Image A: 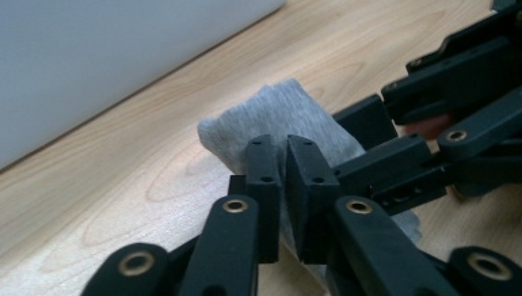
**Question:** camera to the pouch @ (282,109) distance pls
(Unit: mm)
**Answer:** 97

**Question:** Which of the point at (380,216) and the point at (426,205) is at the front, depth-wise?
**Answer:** point at (380,216)

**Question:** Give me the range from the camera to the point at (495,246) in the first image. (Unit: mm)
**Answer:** 133

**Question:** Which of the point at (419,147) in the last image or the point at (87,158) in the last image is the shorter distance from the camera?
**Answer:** point at (419,147) in the last image

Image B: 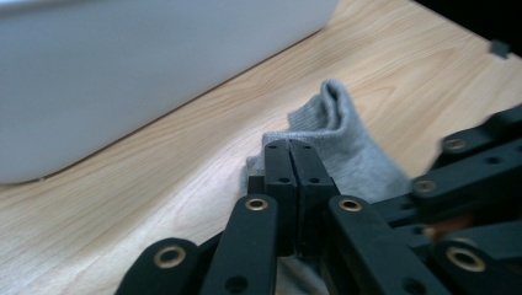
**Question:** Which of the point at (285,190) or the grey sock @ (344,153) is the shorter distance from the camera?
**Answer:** point at (285,190)

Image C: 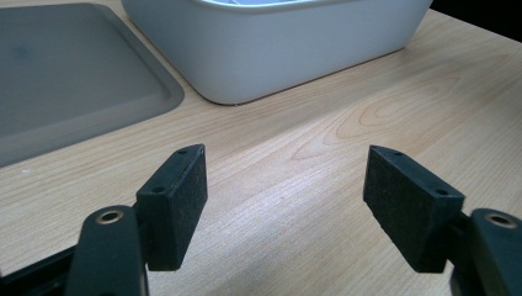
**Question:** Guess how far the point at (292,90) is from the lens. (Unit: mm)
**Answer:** 240

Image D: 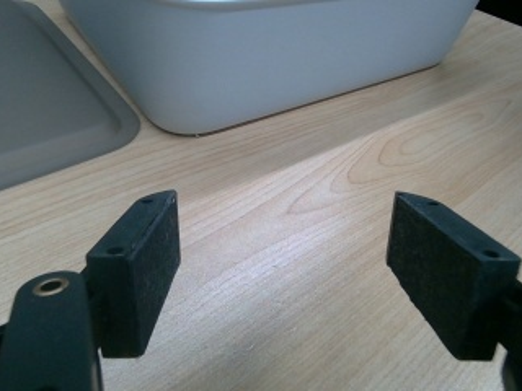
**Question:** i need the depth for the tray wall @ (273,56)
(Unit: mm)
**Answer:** 191

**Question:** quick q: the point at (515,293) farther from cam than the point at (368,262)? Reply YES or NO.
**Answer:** NO.

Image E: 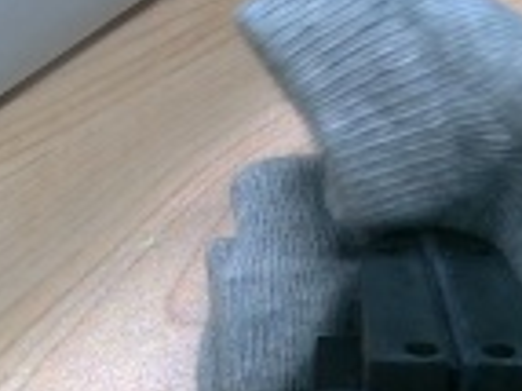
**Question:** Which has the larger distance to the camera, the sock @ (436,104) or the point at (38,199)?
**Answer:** point at (38,199)

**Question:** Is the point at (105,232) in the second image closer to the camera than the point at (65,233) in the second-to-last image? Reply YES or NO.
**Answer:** YES.

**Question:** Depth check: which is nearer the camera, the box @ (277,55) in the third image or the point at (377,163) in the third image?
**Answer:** point at (377,163) in the third image

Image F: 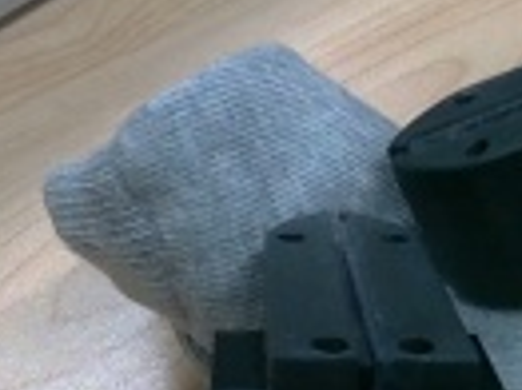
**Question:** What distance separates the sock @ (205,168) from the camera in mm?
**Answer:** 92

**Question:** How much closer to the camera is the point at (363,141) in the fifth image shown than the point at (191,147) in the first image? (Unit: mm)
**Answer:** 60

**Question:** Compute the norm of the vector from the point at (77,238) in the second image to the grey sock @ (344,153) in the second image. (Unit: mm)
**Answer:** 120

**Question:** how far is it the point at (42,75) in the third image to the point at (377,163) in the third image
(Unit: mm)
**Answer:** 248

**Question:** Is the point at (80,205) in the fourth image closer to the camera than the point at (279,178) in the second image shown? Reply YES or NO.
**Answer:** NO.

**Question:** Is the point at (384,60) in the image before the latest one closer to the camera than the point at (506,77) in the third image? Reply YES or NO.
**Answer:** YES.

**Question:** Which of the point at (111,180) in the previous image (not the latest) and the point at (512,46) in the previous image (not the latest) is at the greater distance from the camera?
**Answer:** point at (111,180) in the previous image (not the latest)

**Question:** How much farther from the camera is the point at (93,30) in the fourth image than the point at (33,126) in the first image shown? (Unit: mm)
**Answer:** 103

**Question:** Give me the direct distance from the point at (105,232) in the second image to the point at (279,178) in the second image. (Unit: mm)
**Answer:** 79

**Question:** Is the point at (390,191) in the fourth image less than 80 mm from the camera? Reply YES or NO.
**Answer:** NO.

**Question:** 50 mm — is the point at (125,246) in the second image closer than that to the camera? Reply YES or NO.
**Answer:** NO.

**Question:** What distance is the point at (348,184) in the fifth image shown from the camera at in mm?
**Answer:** 91

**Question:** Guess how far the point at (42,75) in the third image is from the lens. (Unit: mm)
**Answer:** 207

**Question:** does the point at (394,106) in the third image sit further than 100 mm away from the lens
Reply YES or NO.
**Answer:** YES.

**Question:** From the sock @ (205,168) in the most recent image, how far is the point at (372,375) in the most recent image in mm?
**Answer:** 35

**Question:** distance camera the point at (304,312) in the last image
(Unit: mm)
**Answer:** 74

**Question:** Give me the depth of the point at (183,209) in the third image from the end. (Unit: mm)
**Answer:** 168

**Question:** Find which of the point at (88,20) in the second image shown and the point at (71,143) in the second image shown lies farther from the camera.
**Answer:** point at (71,143) in the second image shown

